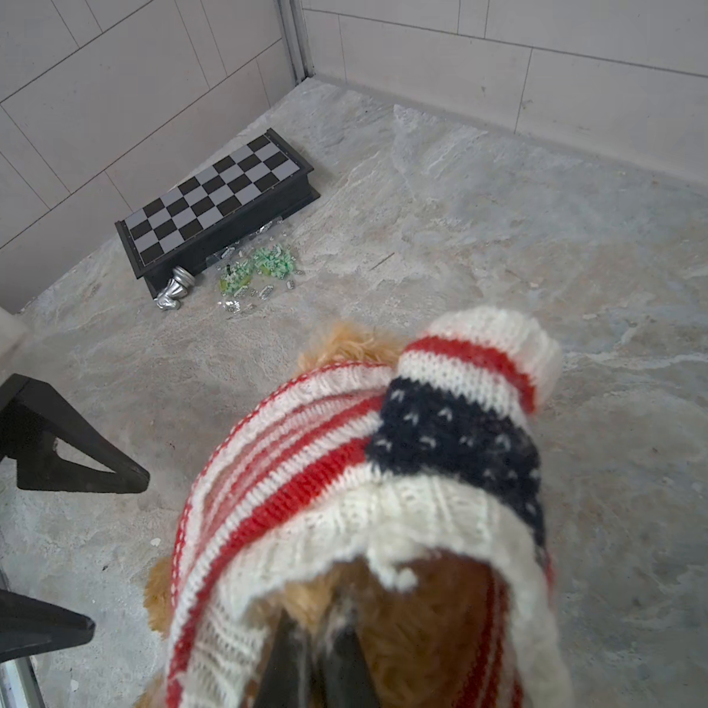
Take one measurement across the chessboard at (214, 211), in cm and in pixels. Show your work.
Actual span: about 24.8 cm
Edge pixels: (131, 264), (301, 157)
Apparent span = sqrt((301 - 131)^2 + (264 - 157)^2) = 201 px
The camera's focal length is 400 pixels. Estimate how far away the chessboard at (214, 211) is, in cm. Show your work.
Depth = focal length * actual span / apparent span = 400 * 24.8 / 201 = 49.4 cm
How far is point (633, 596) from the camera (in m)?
0.255
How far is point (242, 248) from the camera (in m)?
0.499
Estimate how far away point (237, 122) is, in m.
0.700
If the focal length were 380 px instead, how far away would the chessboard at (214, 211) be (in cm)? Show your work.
Depth = focal length * actual span / apparent span = 380 * 24.8 / 201 = 46.9 cm
